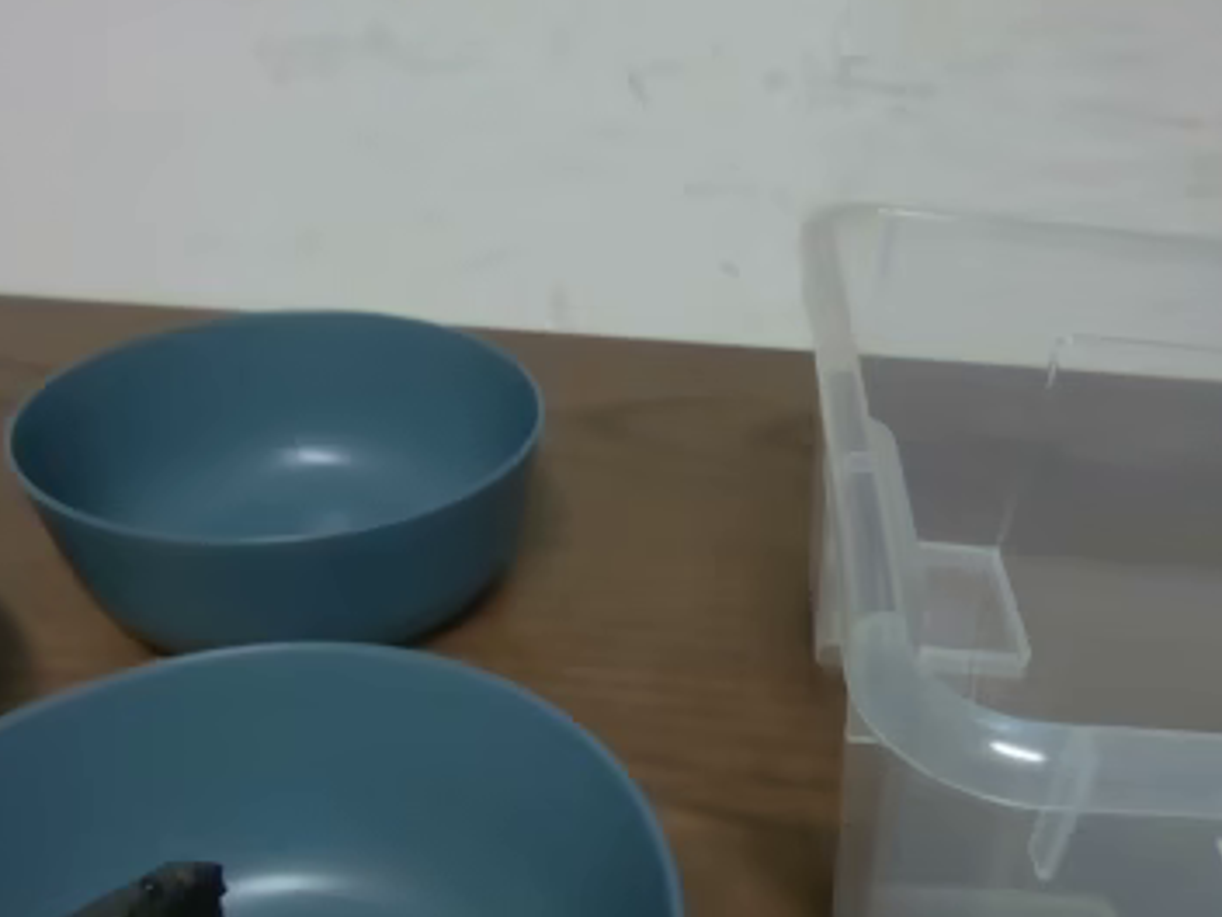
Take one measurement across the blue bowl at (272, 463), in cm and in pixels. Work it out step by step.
True size ≈ 15.2 cm
Edges: (27, 488), (527, 470)
Size in the image = √((527 - 27)² + (488 - 470)²) = 500 px
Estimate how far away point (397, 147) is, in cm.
55.6
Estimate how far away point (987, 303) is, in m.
0.387
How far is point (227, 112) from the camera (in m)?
0.547
